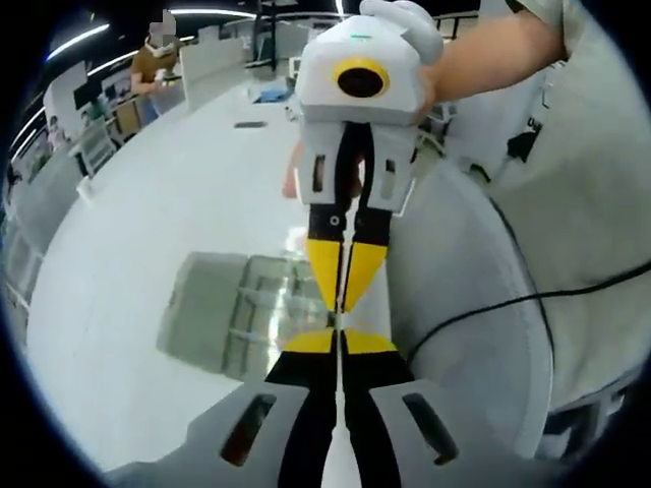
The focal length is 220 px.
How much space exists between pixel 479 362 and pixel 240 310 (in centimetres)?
29.1

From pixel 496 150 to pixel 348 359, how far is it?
8.055 feet

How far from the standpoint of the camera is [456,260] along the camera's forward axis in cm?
24.7

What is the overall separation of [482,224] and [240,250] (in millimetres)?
355

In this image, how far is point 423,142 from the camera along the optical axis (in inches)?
99.72

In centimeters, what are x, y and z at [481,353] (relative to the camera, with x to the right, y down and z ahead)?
(16.0, 12.8, 16.9)

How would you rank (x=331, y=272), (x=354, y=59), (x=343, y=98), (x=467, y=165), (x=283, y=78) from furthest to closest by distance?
1. (x=467, y=165)
2. (x=283, y=78)
3. (x=331, y=272)
4. (x=343, y=98)
5. (x=354, y=59)

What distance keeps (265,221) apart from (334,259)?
0.896 ft

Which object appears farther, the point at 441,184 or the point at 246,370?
the point at 441,184

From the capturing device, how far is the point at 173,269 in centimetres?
28.9

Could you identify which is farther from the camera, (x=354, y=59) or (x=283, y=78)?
(x=283, y=78)

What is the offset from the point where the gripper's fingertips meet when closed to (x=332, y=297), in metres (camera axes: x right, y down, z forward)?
(0.001, -0.011, 0.012)

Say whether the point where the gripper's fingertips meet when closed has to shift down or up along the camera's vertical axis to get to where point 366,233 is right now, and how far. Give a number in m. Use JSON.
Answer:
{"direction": "up", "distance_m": 0.052}

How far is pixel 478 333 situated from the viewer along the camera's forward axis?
18.5cm

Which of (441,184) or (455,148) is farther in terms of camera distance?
(455,148)

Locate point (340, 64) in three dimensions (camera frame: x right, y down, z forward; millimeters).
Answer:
(2, -79, 76)

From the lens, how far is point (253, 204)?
0.40m

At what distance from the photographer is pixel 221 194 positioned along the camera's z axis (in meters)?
0.41

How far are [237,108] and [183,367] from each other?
3.198ft

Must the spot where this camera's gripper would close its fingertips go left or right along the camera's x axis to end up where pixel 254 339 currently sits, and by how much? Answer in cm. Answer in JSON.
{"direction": "left", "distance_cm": 9.3}

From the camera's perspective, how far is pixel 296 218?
0.39 meters

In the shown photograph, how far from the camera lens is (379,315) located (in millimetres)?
288

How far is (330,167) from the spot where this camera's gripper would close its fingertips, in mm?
95

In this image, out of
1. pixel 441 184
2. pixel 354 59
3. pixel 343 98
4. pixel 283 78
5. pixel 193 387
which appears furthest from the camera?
pixel 283 78

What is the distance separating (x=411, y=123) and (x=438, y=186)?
0.20 meters

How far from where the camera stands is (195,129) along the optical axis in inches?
24.78

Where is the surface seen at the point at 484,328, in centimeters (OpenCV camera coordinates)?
(16.8, 10.4, 18.2)
